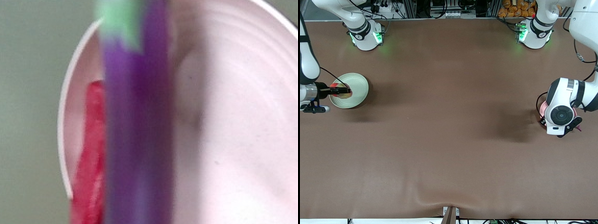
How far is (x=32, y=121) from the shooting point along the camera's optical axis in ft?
1.154

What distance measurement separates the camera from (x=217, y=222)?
0.236 m

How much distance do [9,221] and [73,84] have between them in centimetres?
17.9

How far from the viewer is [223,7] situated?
0.701 feet

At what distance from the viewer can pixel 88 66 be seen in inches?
10.75

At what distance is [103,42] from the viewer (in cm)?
20.5

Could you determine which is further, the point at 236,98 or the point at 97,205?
the point at 97,205

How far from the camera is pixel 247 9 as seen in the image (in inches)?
7.95

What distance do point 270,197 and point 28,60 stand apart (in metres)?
0.226

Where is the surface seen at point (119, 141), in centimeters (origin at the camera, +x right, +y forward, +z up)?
(-1.4, 20.9, -1.5)

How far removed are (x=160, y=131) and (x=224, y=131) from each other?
0.043 meters

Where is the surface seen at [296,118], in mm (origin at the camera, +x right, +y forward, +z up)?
(76, 201, -3)

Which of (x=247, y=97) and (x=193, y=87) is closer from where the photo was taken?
(x=247, y=97)

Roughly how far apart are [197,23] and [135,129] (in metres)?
0.072

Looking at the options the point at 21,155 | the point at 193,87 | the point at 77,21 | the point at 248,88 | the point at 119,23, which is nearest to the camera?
the point at 119,23

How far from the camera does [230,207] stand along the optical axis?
0.754 feet

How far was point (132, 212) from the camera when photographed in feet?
0.691

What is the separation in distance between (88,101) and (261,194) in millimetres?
115

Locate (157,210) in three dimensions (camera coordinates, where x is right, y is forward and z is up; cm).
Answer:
(0.5, 21.4, -5.2)

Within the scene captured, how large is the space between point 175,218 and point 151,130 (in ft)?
0.254

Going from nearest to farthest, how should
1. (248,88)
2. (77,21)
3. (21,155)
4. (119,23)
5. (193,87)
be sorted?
(119,23)
(248,88)
(193,87)
(77,21)
(21,155)

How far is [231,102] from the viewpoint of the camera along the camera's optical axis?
8.90 inches

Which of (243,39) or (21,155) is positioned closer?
(243,39)
